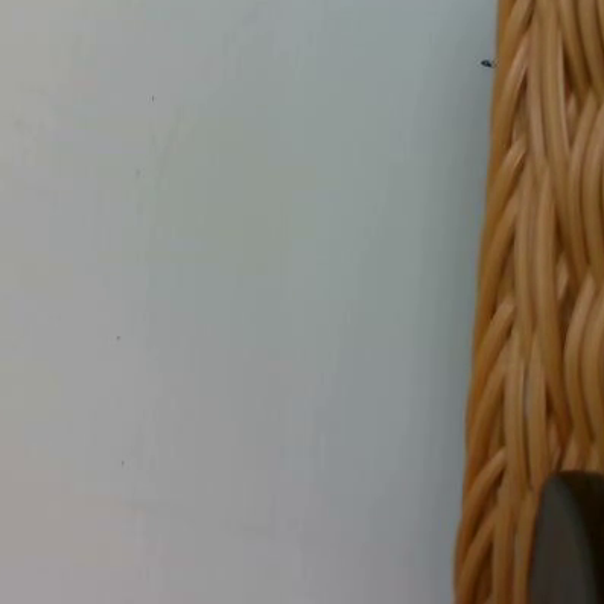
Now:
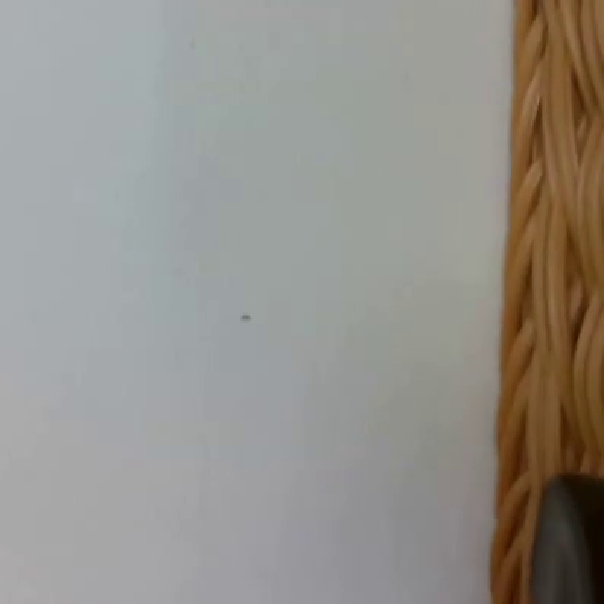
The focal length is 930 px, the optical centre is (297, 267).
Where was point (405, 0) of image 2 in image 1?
out of view
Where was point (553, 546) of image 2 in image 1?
on the gripper
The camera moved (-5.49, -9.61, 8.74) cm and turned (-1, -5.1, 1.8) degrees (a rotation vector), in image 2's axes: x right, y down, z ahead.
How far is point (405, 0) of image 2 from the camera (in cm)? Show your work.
Match in image 1: out of view, so can't triangulate
Estimated depth ≈ 15.3 cm
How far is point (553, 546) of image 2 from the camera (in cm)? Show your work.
Match in image 1: it moves with the camera, so can't triangulate
Estimated depth ≈ 11.1 cm
